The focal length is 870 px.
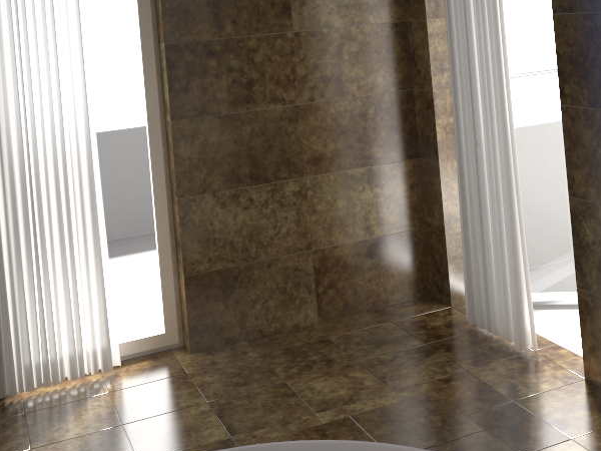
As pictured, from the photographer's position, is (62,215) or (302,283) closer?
(62,215)

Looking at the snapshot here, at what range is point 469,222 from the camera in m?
4.10

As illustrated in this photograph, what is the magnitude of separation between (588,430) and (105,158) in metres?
4.25

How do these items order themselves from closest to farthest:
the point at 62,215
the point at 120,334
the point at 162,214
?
the point at 62,215 → the point at 162,214 → the point at 120,334

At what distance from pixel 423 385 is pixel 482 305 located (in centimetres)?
59

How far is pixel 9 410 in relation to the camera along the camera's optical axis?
389cm

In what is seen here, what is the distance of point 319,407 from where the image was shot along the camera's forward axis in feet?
11.9

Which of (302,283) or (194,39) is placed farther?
(302,283)

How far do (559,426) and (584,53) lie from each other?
131 centimetres

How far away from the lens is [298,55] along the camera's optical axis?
4180 millimetres

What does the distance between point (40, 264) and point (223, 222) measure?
82cm

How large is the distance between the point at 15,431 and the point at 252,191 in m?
1.37

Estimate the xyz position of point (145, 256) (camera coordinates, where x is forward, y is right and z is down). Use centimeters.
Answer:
(612, -104, 19)

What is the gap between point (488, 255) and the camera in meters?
3.98

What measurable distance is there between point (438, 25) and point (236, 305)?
1.65 m

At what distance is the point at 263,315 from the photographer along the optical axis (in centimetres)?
437

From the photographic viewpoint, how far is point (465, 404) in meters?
3.51

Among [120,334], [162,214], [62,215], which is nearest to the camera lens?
[62,215]

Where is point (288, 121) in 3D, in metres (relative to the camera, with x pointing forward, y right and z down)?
(4.22, -0.06, -0.49)

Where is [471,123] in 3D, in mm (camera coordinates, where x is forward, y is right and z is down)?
(3888, 768, -445)

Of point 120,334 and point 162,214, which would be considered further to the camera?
point 120,334

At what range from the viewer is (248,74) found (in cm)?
411

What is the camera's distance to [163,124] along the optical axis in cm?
413
